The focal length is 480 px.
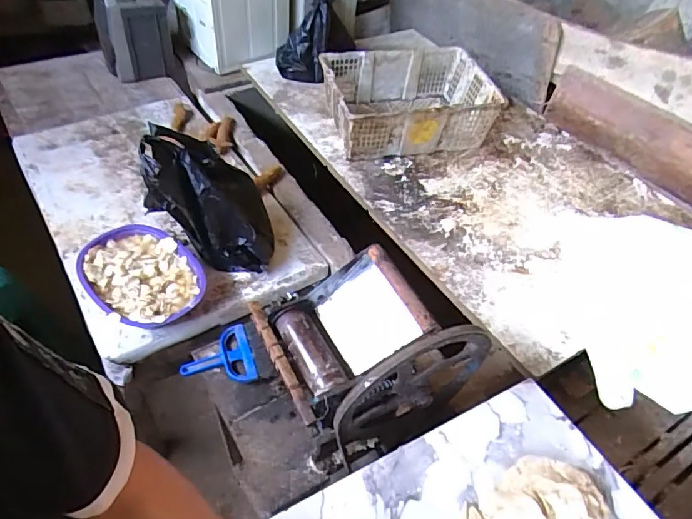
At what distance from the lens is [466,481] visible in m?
0.63

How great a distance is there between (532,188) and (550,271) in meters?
0.33

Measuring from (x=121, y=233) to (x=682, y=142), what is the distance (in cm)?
151.1

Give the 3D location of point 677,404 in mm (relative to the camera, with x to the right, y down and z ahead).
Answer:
(634, 279, 951)

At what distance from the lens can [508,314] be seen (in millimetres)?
1109

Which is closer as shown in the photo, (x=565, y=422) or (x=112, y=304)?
(x=565, y=422)

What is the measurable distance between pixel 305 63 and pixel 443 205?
2.508 ft

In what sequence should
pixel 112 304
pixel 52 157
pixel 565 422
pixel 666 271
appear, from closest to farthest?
1. pixel 565 422
2. pixel 112 304
3. pixel 666 271
4. pixel 52 157

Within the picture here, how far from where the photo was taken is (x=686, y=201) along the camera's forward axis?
1.44 metres

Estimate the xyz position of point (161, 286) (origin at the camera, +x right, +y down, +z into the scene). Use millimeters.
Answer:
(-393, 57, 1008)

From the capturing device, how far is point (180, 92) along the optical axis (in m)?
1.60

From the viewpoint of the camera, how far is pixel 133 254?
1.06 meters

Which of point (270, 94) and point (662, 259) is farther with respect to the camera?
point (270, 94)

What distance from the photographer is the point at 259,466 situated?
83.1 centimetres

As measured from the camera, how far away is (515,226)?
1299mm

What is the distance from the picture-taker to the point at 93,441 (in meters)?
0.31

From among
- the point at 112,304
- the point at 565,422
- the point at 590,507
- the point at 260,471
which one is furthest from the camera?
the point at 112,304

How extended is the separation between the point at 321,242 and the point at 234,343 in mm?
369

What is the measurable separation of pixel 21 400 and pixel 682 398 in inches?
42.96

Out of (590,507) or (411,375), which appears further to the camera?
(411,375)

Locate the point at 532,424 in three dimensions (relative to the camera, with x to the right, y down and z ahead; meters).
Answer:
(0.263, 0.236, 0.694)

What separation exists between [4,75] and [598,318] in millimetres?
1907

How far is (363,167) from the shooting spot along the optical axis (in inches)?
55.13
